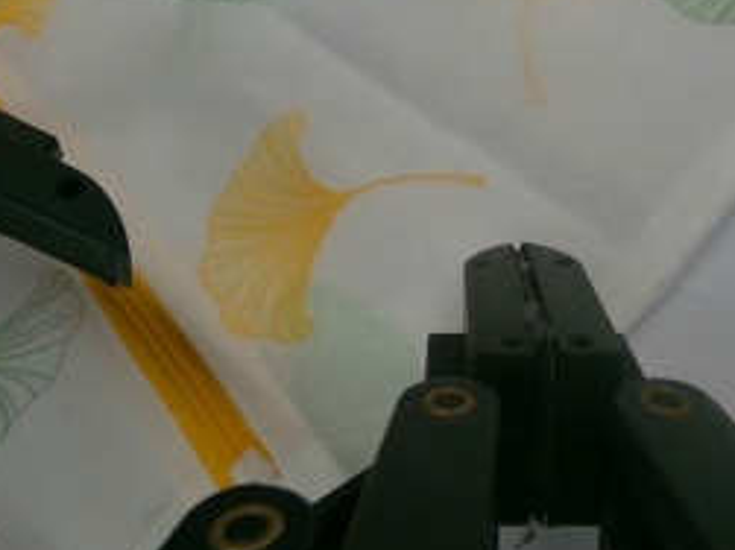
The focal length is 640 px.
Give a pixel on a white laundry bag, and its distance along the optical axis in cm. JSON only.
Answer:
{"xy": [461, 89], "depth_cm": 13.6}

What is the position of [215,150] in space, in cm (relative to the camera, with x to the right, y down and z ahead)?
(-3.5, -3.0, 15.8)

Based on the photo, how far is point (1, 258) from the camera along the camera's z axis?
0.17 metres

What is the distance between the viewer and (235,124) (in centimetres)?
15.9

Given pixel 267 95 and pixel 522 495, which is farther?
pixel 267 95

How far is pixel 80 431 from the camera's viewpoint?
140mm

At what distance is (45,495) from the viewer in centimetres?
13.8

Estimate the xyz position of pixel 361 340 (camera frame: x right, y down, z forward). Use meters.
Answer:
(-0.001, 0.012, 0.123)

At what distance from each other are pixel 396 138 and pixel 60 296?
0.09 meters

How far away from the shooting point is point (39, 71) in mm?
197

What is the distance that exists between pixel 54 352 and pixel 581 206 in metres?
0.12

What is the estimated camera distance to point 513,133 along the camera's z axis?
0.13 metres

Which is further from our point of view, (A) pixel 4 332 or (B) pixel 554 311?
(A) pixel 4 332

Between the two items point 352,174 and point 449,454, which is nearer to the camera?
point 449,454

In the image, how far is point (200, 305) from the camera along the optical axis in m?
0.14

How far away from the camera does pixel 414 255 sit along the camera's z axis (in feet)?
0.41

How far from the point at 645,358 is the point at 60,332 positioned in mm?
125

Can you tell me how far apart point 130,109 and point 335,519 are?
0.14 metres
